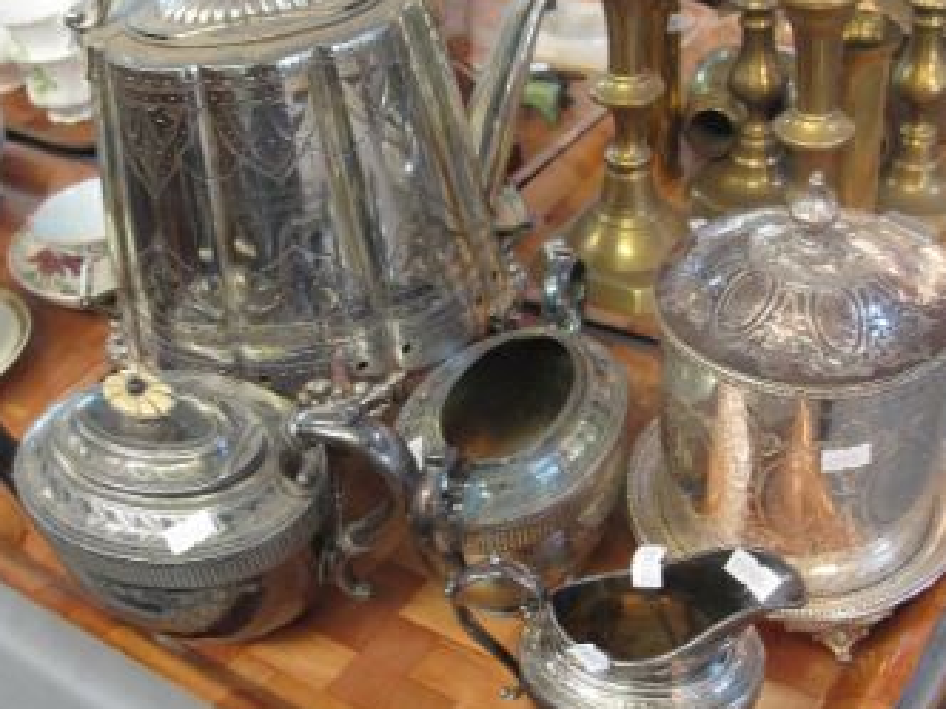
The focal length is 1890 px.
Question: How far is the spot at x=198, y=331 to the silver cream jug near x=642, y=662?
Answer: about 28.2 centimeters

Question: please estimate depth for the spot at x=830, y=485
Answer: about 85.1 centimeters

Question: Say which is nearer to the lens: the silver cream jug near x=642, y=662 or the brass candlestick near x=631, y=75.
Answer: the silver cream jug

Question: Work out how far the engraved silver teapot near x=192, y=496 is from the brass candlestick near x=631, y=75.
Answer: about 38.2 centimeters

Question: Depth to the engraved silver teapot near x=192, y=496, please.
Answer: about 82.9 centimeters

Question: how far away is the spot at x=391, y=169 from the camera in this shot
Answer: about 90.4 centimeters

